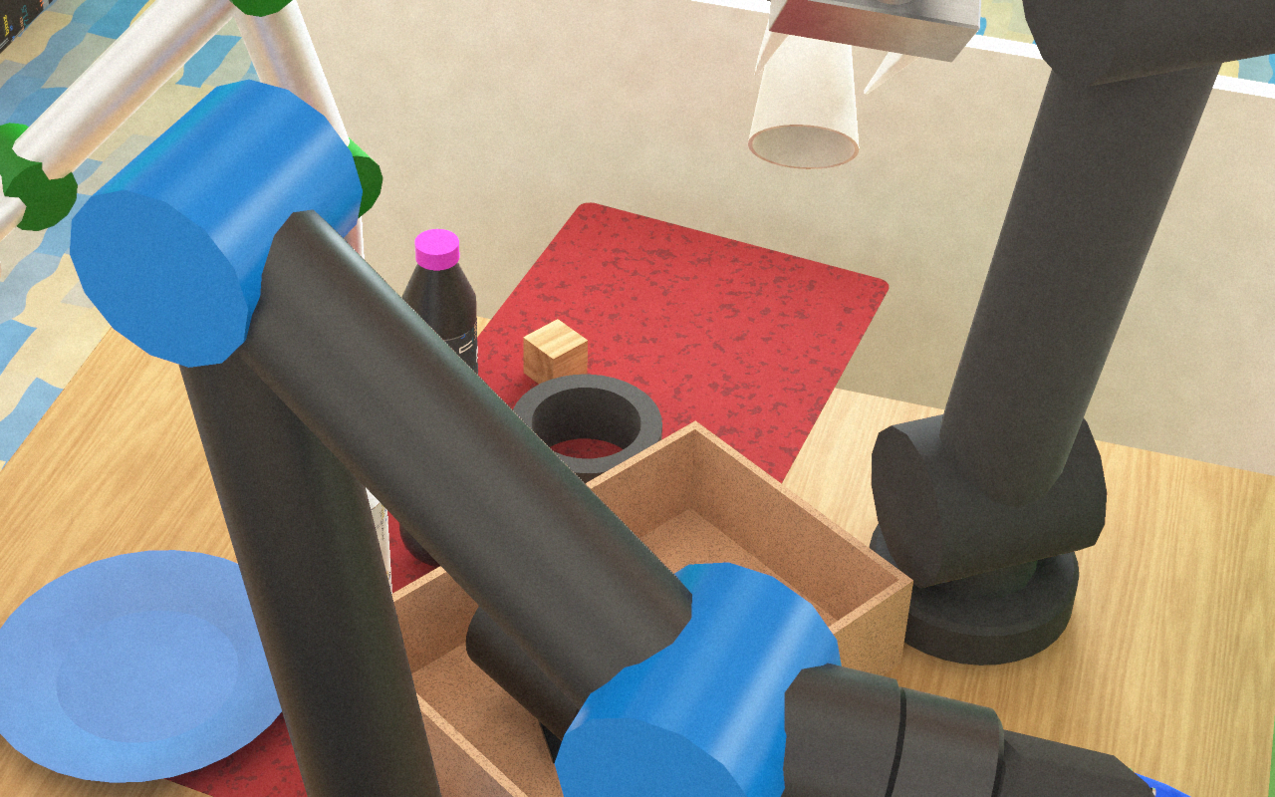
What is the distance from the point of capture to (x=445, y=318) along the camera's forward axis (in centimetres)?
150.6

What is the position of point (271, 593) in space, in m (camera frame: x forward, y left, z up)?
(0.981, 0.163, -0.087)

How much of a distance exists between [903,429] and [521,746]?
310 mm

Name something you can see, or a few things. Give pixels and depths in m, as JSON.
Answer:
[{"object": "cup", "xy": [803, 100], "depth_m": 1.531}, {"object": "plate", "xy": [135, 668], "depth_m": 1.398}]

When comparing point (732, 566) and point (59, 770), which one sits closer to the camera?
point (732, 566)

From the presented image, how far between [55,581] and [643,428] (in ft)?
1.330

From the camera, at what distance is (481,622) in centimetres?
133.4

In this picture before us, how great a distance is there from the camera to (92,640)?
1416 millimetres

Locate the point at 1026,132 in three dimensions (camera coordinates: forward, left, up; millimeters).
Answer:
(1744, -308, 211)

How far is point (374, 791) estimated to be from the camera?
1053 mm

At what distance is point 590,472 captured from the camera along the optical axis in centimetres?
148.8

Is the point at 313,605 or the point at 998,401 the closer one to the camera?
the point at 313,605

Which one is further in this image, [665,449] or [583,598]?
[665,449]

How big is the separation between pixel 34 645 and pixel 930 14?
2.279 ft

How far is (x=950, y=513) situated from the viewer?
1355 millimetres

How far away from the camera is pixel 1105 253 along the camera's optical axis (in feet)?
3.911

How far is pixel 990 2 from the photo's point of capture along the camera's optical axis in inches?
140.69

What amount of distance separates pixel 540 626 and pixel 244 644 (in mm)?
619
